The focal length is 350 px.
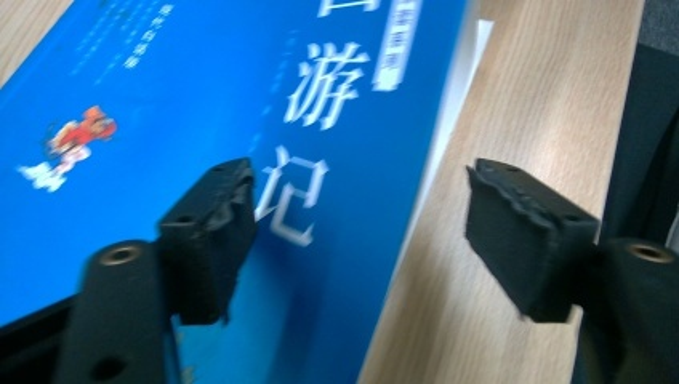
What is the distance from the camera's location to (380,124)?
0.099 meters

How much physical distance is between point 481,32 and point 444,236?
99 millimetres

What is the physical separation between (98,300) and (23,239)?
3.53 inches

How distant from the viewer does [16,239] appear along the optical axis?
11.5 centimetres

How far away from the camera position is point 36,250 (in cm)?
11.3

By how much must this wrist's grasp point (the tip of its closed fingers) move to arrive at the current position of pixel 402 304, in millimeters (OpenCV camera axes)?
(13, 39, 15)

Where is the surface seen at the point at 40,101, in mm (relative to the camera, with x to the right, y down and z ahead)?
(-114, -35, 132)

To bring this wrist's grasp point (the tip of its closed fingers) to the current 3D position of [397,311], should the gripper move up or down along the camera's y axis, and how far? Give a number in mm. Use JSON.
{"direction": "down", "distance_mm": 41}

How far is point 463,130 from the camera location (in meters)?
0.147

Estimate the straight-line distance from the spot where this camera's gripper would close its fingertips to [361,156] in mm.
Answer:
19

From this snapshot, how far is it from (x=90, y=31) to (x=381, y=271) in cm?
15.2

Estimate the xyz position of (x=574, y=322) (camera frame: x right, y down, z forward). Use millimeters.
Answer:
(81, 45, 119)

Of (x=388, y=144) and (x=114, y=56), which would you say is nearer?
(x=388, y=144)

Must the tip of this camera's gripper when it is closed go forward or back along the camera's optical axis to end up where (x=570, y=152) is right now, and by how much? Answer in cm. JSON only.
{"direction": "forward", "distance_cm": 2.8}

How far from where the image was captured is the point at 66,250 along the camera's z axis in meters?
0.111

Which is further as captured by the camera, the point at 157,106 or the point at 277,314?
the point at 157,106

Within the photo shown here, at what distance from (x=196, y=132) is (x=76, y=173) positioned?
45 mm

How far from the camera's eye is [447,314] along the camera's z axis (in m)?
0.125

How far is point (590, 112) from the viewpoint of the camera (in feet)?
0.475

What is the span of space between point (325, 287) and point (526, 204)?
2.02 inches

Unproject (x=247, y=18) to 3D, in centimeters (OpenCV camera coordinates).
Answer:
(-3.6, -6.7, 13.3)

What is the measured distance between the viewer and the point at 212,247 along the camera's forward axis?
0.221 feet

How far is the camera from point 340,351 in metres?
0.084

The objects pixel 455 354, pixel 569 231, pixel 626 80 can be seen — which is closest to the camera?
pixel 569 231

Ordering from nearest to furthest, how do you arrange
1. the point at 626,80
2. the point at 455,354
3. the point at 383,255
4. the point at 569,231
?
the point at 569,231 < the point at 383,255 < the point at 455,354 < the point at 626,80

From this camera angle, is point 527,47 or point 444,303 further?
point 527,47

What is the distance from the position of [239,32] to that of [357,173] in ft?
0.258
